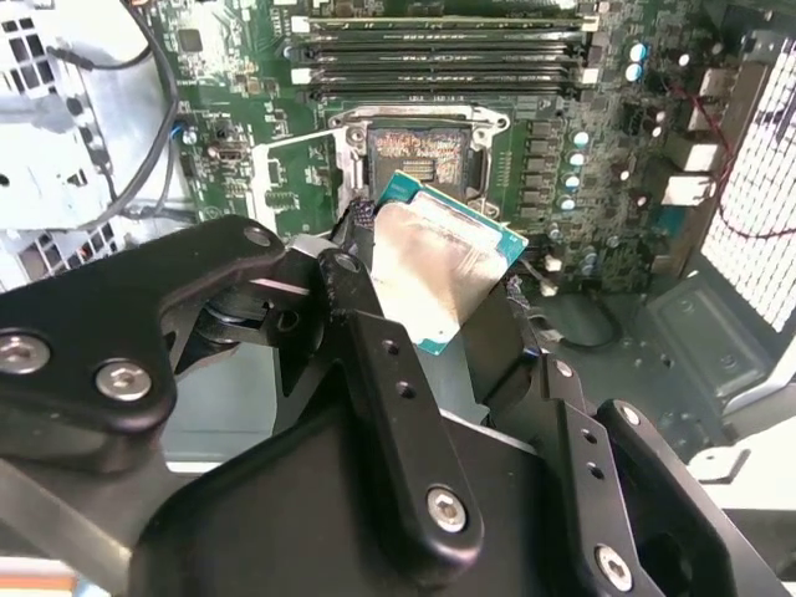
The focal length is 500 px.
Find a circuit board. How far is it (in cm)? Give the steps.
Pixel: (531, 111)
Edges: (180, 146), (663, 146)
Apparent size = 663 - 180 = 483 px
Physical size ~ 28.3 cm
Distance from the camera = focal length * physical size / apparent size = 500 * 28.3 / 483 = 29.3 cm
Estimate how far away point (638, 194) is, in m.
0.30
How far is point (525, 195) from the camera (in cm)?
29.9
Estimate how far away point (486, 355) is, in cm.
13.8
